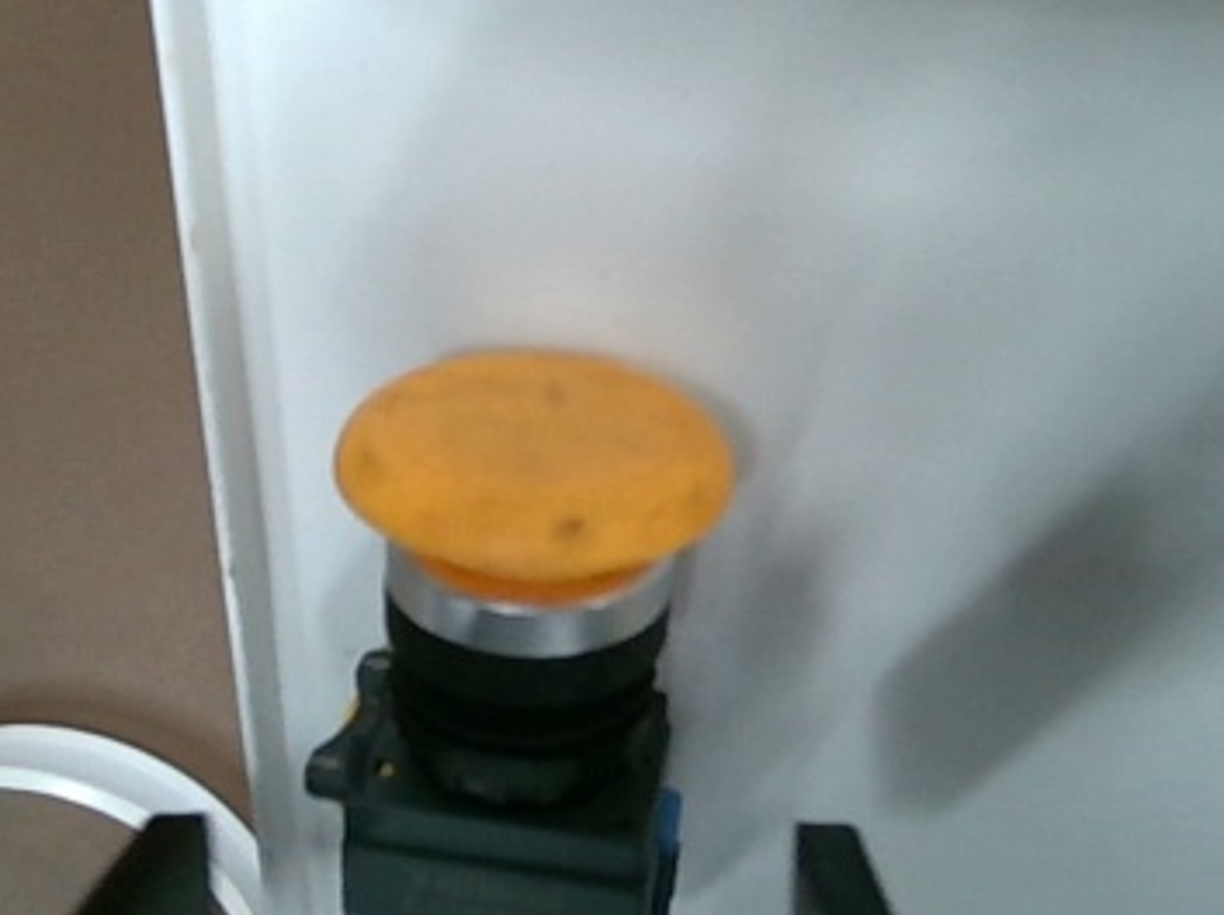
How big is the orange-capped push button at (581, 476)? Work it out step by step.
Real size: about 4.0 cm
Endpoints: (338, 476), (733, 476)
Apparent size = 733 - 338 = 395 px
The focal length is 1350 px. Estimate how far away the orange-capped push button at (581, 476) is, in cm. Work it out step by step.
Depth = focal length * real size / apparent size = 1350 * 4.0 / 395 = 13.7 cm
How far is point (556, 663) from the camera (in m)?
0.138
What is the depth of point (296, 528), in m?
0.163
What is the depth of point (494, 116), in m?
0.139
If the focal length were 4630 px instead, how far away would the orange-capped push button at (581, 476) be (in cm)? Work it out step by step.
Depth = focal length * real size / apparent size = 4630 * 4.0 / 395 = 46.9 cm
